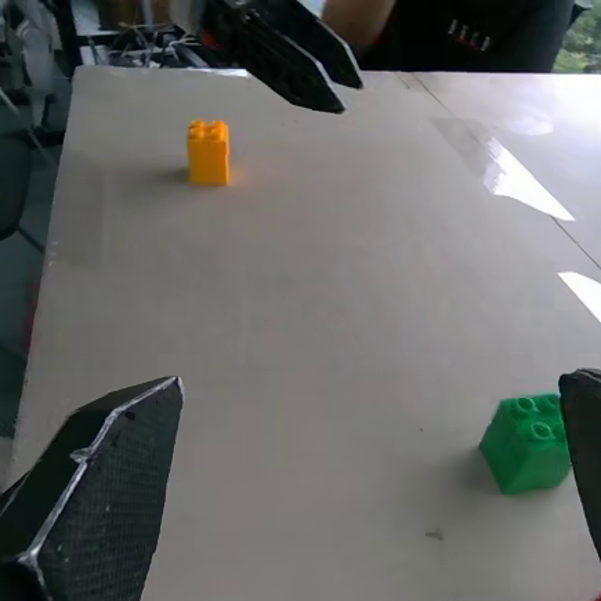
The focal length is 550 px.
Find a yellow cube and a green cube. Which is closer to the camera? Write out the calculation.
Yellow cube: pixel (207, 151), depth ≈ 41.8 cm
Green cube: pixel (528, 442), depth ≈ 23.5 cm
Comparison: 23.5 < 41.8
Closer: green cube
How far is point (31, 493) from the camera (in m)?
0.062
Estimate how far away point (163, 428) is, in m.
0.092
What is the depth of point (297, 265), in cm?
36.7
